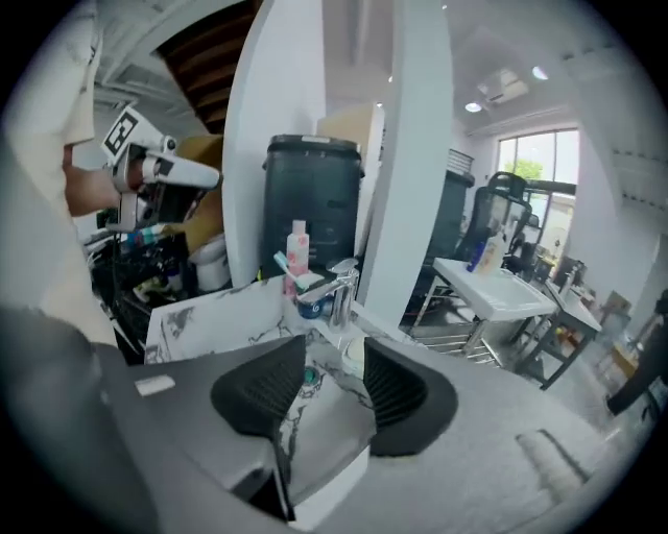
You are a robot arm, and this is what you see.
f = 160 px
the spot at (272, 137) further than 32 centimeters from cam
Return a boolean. true
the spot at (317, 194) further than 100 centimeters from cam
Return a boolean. false
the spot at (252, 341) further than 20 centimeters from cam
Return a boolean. true
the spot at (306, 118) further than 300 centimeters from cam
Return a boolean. false
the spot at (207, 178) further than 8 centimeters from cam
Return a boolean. true
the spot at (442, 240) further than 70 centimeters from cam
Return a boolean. true
